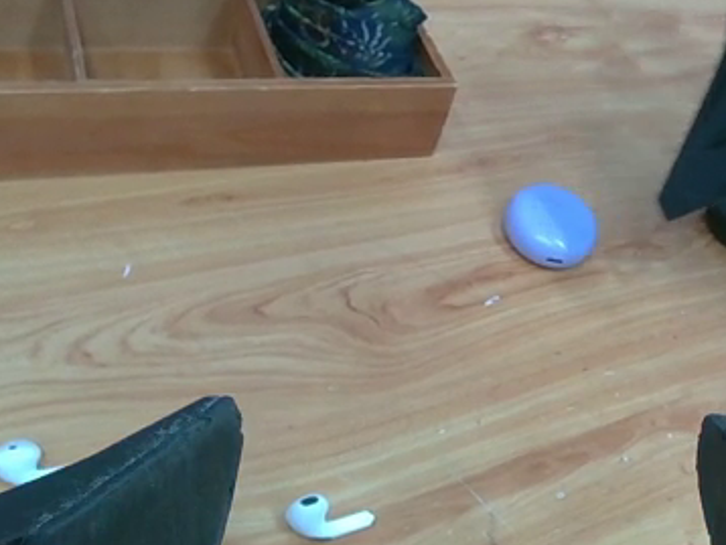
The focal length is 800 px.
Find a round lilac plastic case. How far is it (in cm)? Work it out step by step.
Pixel: (550, 227)
Edges: (507, 205), (593, 248)
Apparent span = sqrt((593 - 507)^2 + (248 - 205)^2) = 96 px
True span: about 4.9 cm
Depth = focal length * true span / apparent span = 800 * 4.9 / 96 = 40.8 cm
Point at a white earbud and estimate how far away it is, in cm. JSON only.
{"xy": [307, 513], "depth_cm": 28.4}
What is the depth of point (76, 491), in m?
0.10
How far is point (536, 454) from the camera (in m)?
0.34
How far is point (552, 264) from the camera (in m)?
0.40
